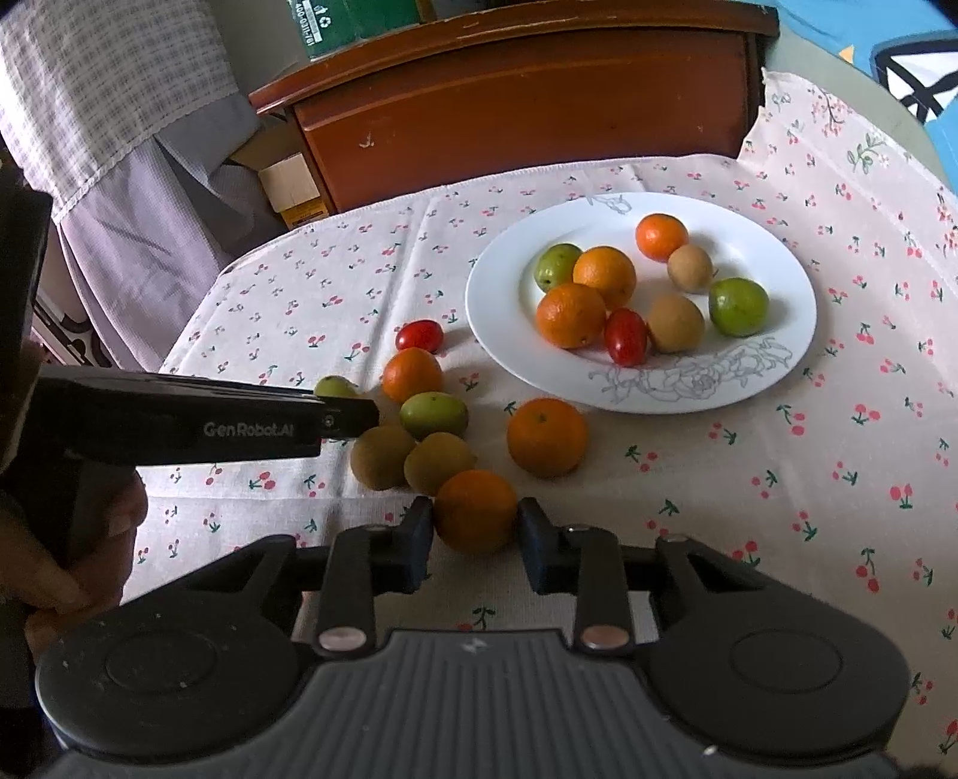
The photo shows the plate at x=723, y=371, relative to the orange at x=546, y=436, on the right.
For it to be horizontally centred in the picture, the red tomato at x=627, y=334 would have to travel to the left.
